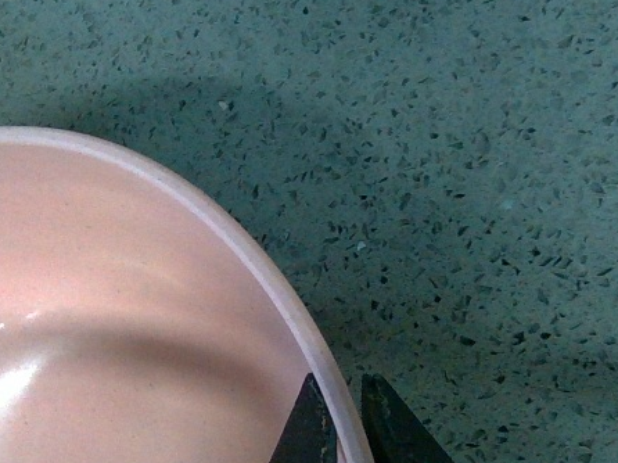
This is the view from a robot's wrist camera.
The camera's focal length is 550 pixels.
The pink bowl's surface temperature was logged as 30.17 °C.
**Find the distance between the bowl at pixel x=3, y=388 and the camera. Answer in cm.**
12.8 centimeters

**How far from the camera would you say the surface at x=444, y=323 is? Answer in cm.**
13.2 centimeters

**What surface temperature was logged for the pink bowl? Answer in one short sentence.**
The pink bowl's surface temperature was logged as 30.17 °C.

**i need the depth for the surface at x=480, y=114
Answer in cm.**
14.0 centimeters

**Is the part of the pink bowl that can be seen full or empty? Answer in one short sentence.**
The visible part of the pink bowl is empty.

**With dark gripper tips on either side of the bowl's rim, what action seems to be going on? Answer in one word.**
Grasping

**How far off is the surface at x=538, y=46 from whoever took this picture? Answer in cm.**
14.0 centimeters

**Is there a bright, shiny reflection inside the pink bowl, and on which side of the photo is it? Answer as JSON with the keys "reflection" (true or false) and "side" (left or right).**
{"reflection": true, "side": "left"}

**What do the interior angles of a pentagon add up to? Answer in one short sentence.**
The interior angles of a pentagon add up to 540 degrees.

